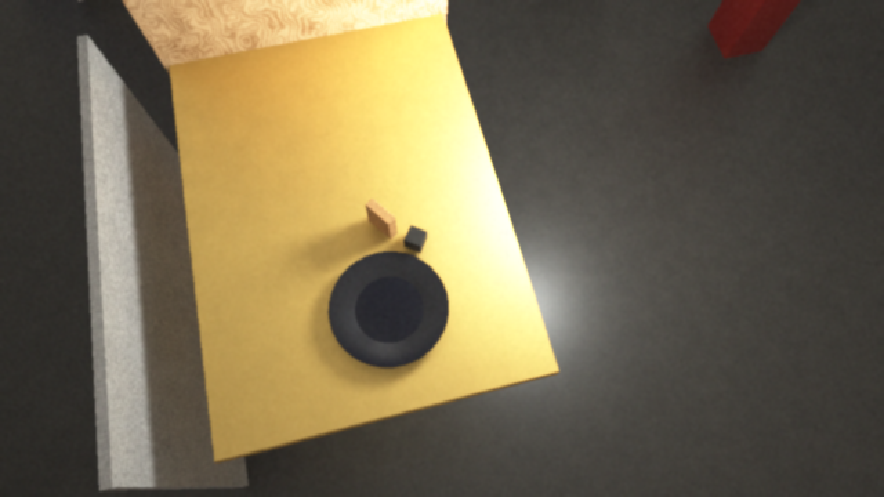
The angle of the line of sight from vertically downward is 21 degrees.
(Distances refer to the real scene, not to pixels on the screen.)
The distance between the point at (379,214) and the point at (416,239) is 9.0 centimeters.
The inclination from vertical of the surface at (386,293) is 90 degrees.
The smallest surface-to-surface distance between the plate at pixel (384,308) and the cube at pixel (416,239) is 1.6 centimeters.
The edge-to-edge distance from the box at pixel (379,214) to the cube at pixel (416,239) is 2.4 centimeters.
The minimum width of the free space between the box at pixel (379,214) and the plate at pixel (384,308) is 3.1 centimeters.
